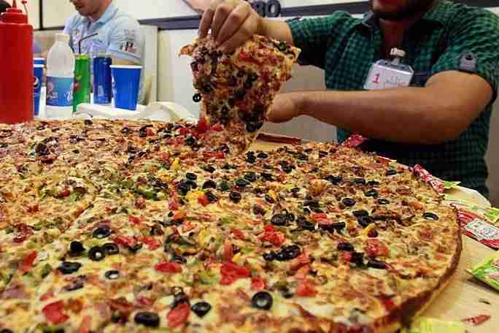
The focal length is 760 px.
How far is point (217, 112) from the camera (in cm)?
146.4
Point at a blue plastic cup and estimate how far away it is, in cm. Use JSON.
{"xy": [38, 87], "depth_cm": 163.8}
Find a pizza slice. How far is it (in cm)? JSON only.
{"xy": [238, 87], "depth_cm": 143.8}
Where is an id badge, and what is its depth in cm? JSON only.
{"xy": [389, 74], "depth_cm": 155.9}
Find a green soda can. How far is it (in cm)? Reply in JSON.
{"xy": [82, 81], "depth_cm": 172.4}
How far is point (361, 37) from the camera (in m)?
1.65
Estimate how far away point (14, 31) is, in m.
1.43
